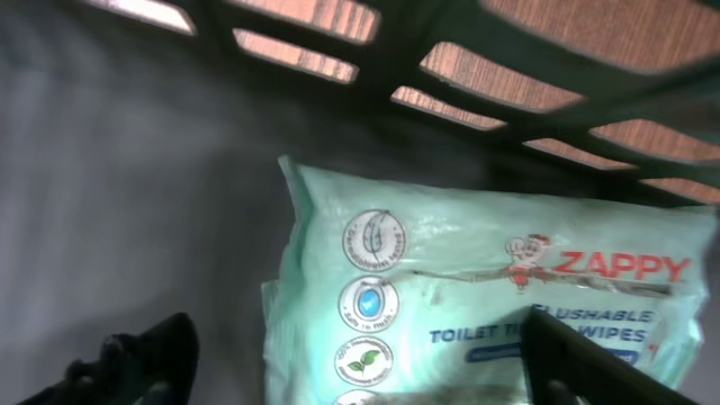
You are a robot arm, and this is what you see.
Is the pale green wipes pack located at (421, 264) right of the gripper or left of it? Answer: right
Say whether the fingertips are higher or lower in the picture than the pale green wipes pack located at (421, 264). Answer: lower
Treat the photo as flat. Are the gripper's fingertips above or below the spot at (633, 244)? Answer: below
